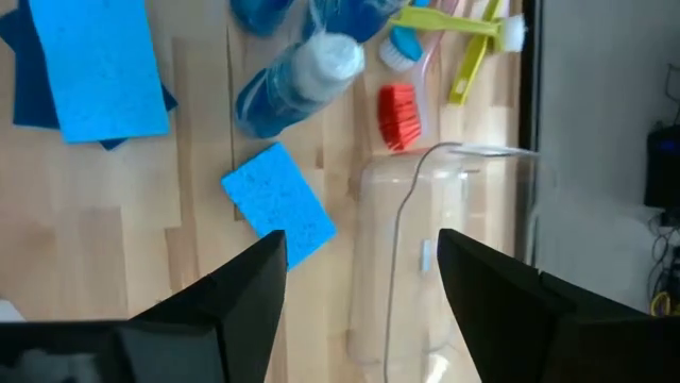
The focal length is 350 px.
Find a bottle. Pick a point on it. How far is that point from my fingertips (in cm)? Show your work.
Where the fingertips would meet: pixel (372, 250), depth ≈ 10.9 cm
Bottle: pixel (312, 72), depth ≈ 17.0 cm
Ahead = object depth - fingertip depth = 17.0 - 10.9 = 6.1 cm
Right of the fingertips ≈ -2.3 cm
Down from the fingertips ≈ -7.7 cm
Straight-line distance = √(ahead² + right² + down²) = √(6.1² + (-2.3)² + (-7.7)²) = 10.1 cm
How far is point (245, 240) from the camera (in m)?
0.315
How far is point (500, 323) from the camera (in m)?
0.076
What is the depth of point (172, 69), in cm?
27.7
